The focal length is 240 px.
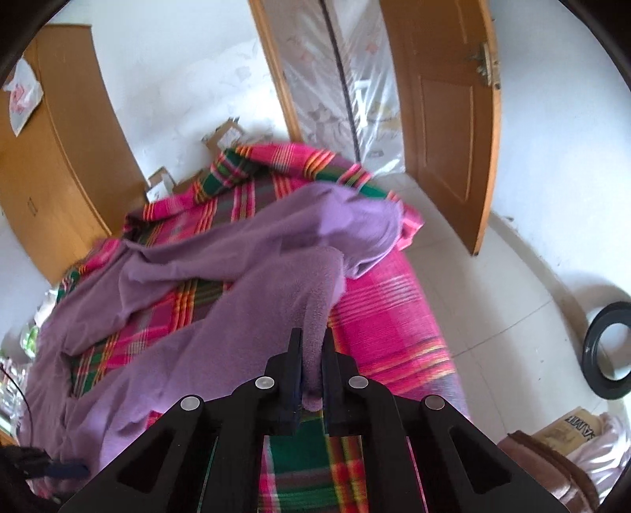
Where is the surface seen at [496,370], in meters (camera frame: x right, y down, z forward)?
(0.676, 0.368, 0.657)

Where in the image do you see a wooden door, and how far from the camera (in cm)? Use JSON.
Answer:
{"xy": [446, 118], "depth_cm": 89.6}

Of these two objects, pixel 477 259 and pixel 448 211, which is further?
pixel 448 211

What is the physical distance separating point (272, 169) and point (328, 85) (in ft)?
4.385

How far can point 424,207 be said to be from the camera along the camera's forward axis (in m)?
1.392

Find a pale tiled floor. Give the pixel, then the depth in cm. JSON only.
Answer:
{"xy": [493, 300], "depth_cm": 85.1}

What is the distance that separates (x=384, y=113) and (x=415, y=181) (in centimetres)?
56.2

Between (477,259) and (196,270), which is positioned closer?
(196,270)

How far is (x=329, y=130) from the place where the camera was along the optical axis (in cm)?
149.5

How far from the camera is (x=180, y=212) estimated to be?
41.9 cm

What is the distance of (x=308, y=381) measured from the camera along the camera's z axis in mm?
93

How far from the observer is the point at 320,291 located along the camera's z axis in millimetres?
124

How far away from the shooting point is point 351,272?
0.208 metres

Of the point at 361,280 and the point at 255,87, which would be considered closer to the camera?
the point at 361,280

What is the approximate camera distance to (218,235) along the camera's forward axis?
0.941 ft

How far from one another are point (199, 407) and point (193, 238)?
0.876 ft

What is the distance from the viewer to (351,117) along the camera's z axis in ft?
4.767

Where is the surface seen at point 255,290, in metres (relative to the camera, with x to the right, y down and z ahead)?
(-0.040, 0.013, 0.162)

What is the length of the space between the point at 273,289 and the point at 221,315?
0.045m
